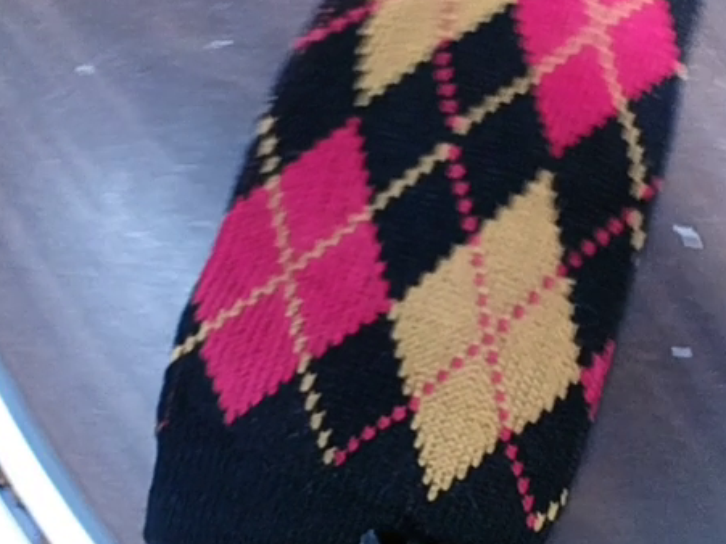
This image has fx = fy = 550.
- How far is the surface at (602,491) from where the picture was taken? Report lengths in m.
- About 0.094 metres.
- Looking at this photo, what's the depth of the surface at (39,342)? Report lengths in m.
- About 0.105 metres.
- At what distance from the camera does the surface at (127,26) appear? Report lengths in m.
- About 0.109 metres.
- What's the depth of the surface at (321,65) in this frame? Report lengths in m.
- About 0.102 metres.
